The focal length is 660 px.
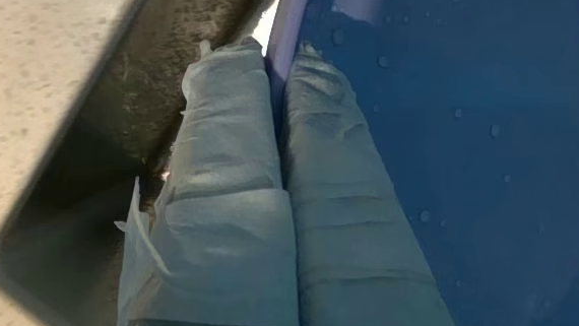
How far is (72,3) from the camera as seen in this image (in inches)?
11.39

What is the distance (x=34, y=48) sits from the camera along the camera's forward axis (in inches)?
11.59

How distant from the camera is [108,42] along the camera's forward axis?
0.293 metres

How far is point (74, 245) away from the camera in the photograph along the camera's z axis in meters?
0.377

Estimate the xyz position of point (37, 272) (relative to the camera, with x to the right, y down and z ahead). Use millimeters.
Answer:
(-133, 58, 336)

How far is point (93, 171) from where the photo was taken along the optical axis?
0.383m

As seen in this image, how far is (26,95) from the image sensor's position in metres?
0.299

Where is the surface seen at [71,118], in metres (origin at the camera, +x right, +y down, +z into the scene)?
(-0.105, -0.021, 0.303)

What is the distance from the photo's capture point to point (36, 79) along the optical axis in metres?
0.298

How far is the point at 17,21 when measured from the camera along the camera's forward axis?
0.960 feet

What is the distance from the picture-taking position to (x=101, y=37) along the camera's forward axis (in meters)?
0.291

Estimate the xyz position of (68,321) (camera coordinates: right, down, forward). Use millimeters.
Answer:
(-111, 79, 324)
